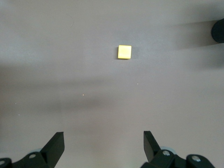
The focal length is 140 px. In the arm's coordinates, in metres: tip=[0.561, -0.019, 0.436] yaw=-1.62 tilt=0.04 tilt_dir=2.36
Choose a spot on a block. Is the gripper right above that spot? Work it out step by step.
Block: pixel (125, 52)
Spot straight below the gripper: (112, 83)
Gap right in the picture ~ 0.055 m
Gap up in the picture ~ 0.131 m
Picture right, in the arm's axes = (cos(yaw), sin(yaw)) = (cos(-1.62), sin(-1.62)) = (-0.049, -0.999)
Picture up, in the arm's axes = (-sin(yaw), cos(yaw)) = (0.999, -0.049)
Move = gap right * picture right + gap up * picture up = 0.055 * (-0.049, -0.999) + 0.131 * (0.999, -0.049) = (0.128, -0.061) m
New position = tip + move = (0.561, -0.019) + (0.128, -0.061) = (0.689, -0.080) m
Distance to move = sqrt(0.128**2 + (-0.061)**2) = 0.142 m
Lined up (within 0.02 m)? 0.142 >= 0.02, so no
